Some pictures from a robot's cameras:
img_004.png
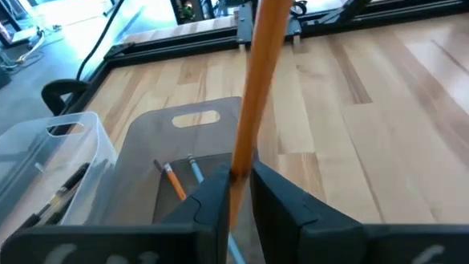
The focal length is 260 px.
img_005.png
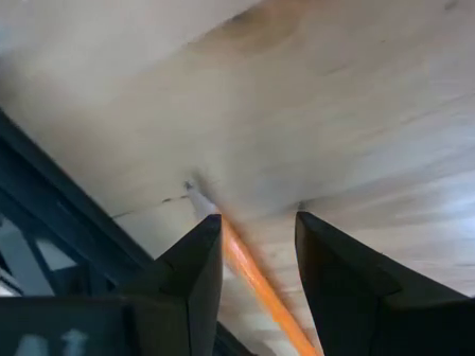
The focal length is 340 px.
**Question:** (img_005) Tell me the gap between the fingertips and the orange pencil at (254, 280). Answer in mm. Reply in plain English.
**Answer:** It's 35mm.

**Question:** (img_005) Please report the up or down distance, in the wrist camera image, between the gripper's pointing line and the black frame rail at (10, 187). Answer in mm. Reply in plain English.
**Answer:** The black frame rail at (10, 187) is 10mm up.

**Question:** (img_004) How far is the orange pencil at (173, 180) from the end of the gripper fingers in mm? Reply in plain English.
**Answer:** Approximately 221mm.

